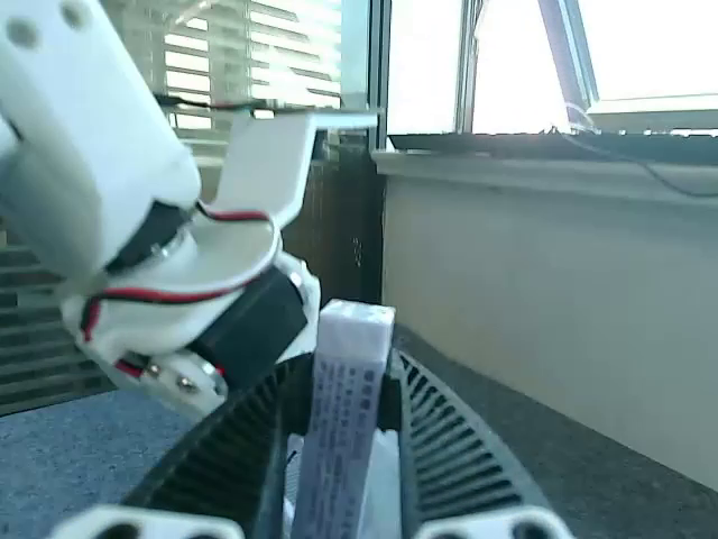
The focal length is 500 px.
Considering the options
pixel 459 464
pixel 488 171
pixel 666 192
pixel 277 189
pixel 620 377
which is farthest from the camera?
pixel 488 171

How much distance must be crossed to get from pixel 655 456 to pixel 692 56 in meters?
0.637

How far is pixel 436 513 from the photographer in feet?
0.253

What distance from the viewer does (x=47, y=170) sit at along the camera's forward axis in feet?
0.317

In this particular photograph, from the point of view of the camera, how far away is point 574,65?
2.997 ft

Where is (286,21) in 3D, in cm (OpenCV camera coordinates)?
(-11.2, -32.9, 67.4)

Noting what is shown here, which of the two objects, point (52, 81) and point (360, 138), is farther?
point (360, 138)

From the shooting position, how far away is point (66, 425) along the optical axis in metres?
0.519

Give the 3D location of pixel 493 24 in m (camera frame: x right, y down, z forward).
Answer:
(0.201, -0.405, 0.838)

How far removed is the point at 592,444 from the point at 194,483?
1.605 ft

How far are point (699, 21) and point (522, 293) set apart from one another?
538 mm

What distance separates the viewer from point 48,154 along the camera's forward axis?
0.311 ft

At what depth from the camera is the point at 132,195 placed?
0.108 m

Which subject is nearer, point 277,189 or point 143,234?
point 143,234

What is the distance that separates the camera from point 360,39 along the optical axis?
2.322 feet

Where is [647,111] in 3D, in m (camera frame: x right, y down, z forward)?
(0.466, -0.267, 0.856)

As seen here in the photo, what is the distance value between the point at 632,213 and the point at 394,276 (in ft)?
1.227

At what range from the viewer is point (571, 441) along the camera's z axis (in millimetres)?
489

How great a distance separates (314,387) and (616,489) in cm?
40.7

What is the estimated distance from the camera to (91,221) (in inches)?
4.10

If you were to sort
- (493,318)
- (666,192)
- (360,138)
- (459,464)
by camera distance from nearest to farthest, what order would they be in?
(459,464) → (666,192) → (493,318) → (360,138)

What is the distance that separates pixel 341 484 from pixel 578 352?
454mm

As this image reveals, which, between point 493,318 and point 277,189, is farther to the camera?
point 493,318
